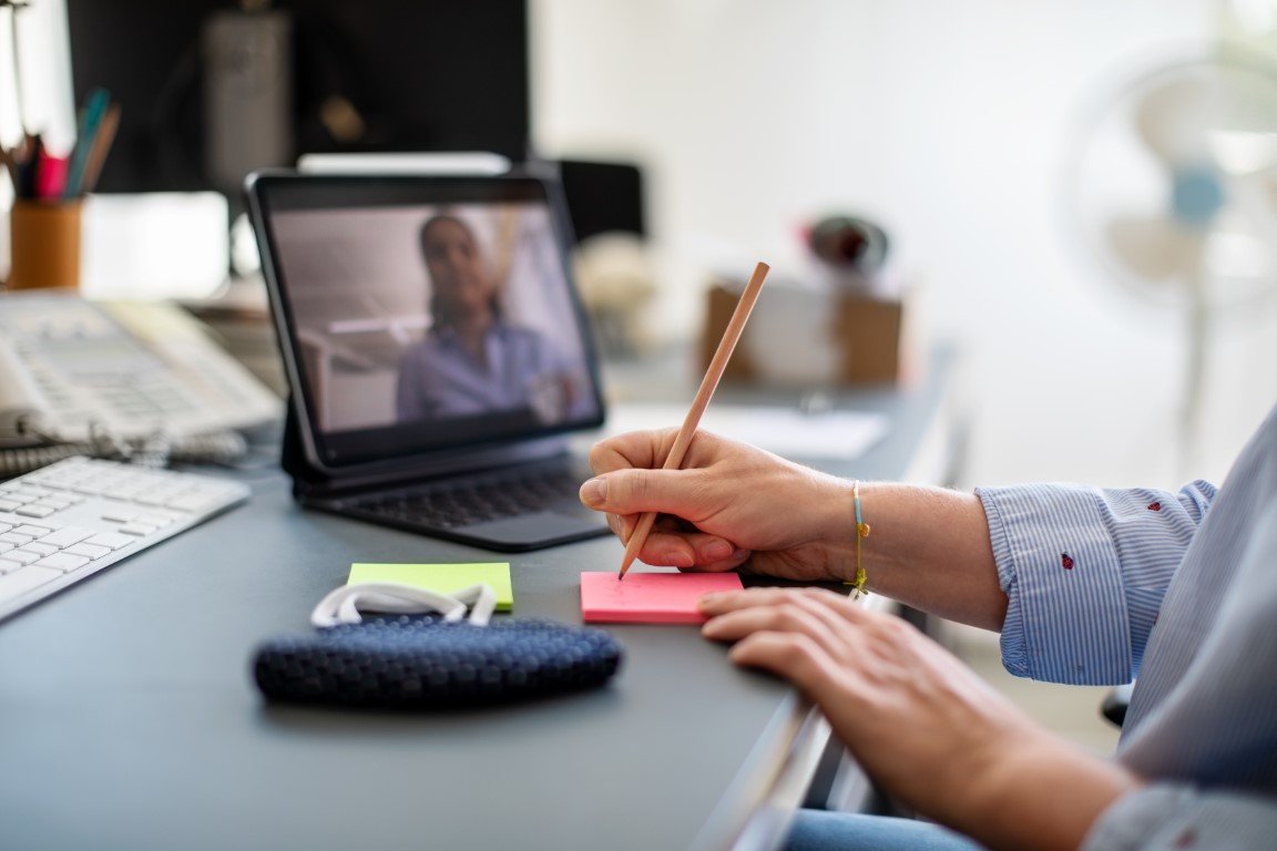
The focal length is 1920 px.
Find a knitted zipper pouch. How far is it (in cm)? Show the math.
Location: (431, 659)
Endpoints: (253, 665), (621, 655)
Apparent span = √((621 − 253)² + (665 − 655)²) = 368 px
Physical span ≈ 15.2 cm
Depth = focal length × physical span ÷ apparent span = 1920 × 15.2 ÷ 368 = 79.3 cm
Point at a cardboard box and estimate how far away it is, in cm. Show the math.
Location: (809, 336)
Endpoints: (703, 334), (899, 341)
Apparent span = √((899 − 703)² + (341 − 334)²) = 196 px
Physical span ≈ 17.5 cm
Depth = focal length × physical span ÷ apparent span = 1920 × 17.5 ÷ 196 = 171.4 cm
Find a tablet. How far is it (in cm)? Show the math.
Location: (425, 314)
Endpoints: (258, 243), (601, 393)
Apparent span = √((601 − 258)² + (393 − 243)²) = 374 px
Physical span ≈ 22.6 cm
Depth = focal length × physical span ÷ apparent span = 1920 × 22.6 ÷ 374 = 116.0 cm
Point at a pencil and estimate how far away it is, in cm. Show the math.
Location: (698, 403)
Endpoints: (616, 580), (765, 263)
Apparent span = √((765 − 616)² + (580 − 263)²) = 350 px
Physical span ≈ 17.7 cm
Depth = focal length × physical span ÷ apparent span = 1920 × 17.7 ÷ 350 = 97.1 cm
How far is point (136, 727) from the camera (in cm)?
77.7
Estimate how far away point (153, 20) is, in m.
1.49
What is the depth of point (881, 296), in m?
1.69
